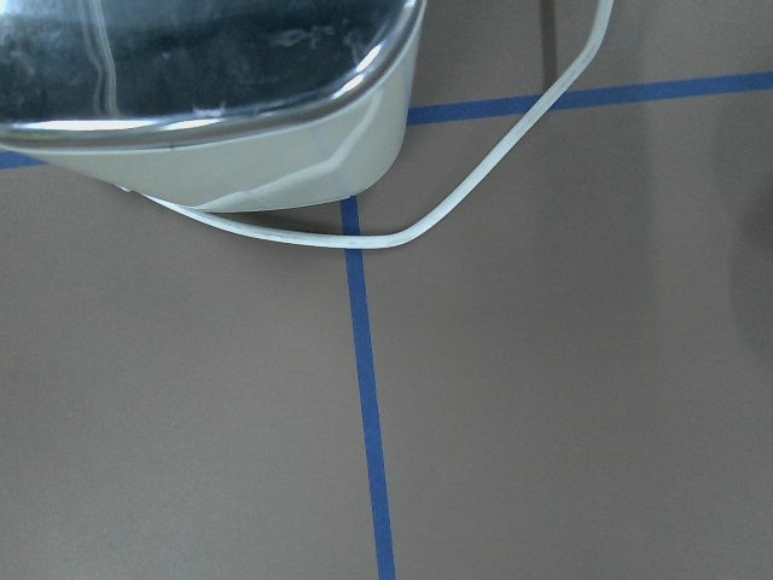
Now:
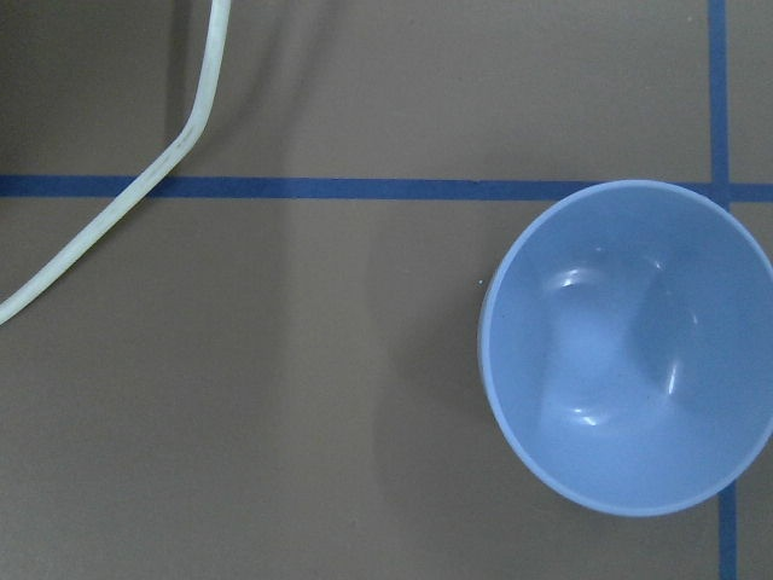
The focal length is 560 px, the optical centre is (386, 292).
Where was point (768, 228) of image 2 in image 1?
out of view
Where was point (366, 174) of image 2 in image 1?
[707, 74]
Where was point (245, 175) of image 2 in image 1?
[610, 86]
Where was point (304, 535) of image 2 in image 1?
[681, 371]
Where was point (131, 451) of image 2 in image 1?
[541, 312]
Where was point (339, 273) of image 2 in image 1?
[692, 158]
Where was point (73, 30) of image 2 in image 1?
out of view
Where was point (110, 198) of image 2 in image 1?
[509, 116]
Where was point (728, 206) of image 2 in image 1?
out of view
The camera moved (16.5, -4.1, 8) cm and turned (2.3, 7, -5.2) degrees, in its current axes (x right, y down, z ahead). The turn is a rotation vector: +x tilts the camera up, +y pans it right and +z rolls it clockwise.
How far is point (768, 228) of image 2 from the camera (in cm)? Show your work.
In image 1: out of view, so can't triangulate
Depth by eye ≈ 29.4 cm
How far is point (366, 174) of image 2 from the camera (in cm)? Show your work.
In image 1: (707, 74)
Lens distortion: small
With the camera's turn undone = (707, 74) rotated by (-2.3, -7, 5.2) degrees = (634, 136)
Disparity in x = 634 - 366 = 268 px
Pixels from centre = 634 - 386 = 248 px
Depth = (focal length * move right - pixels from centre * move ahead) / disparity = (560 * 16.5 - 248 * 8) / 268 = (9240 - 1984) / 268 = 7256 / 268 = 27.1 cm
